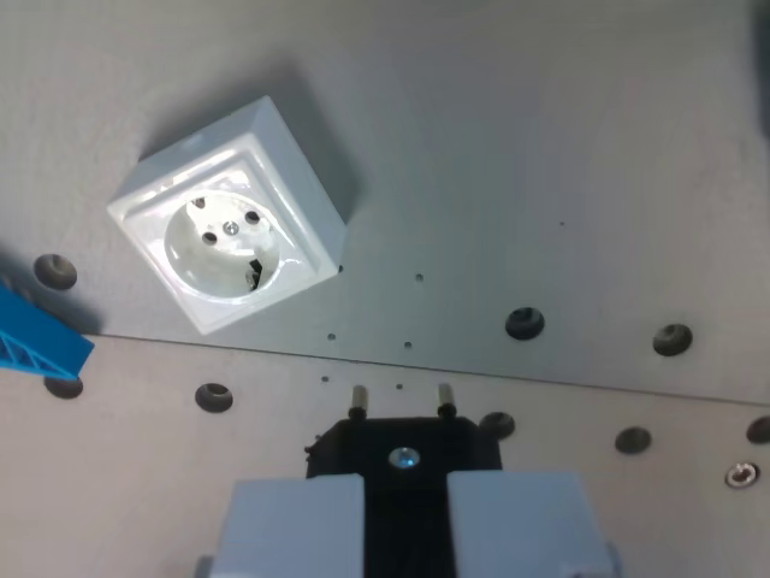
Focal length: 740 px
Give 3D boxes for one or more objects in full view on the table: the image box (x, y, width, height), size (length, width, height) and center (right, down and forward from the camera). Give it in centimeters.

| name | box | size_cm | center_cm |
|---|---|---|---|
| white power socket | [108, 96, 238, 238] | [6.1, 6.0, 5.0] | [-5.6, -3.0, 28.2] |

